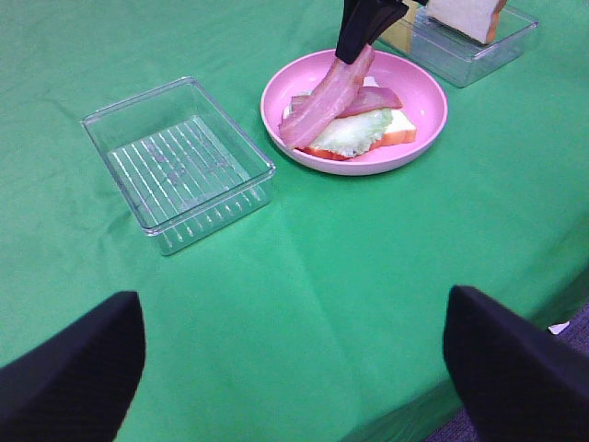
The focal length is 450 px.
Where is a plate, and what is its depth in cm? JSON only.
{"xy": [420, 92], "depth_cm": 54.8}
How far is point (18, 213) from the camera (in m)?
0.47
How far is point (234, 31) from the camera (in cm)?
68.8
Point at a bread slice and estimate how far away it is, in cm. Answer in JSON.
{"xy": [473, 17], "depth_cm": 62.4}
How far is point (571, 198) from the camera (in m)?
0.46
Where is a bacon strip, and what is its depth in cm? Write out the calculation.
Pixel: (334, 94)
Endpoints: (287, 146), (371, 48)
Size in pixels = √((371 − 287)² + (146 − 48)²) = 129 px
True size ≈ 13.0 cm
Distance from the camera = focal length × true size ÷ size in pixels = 450 × 13.0 ÷ 129 = 45.3 cm
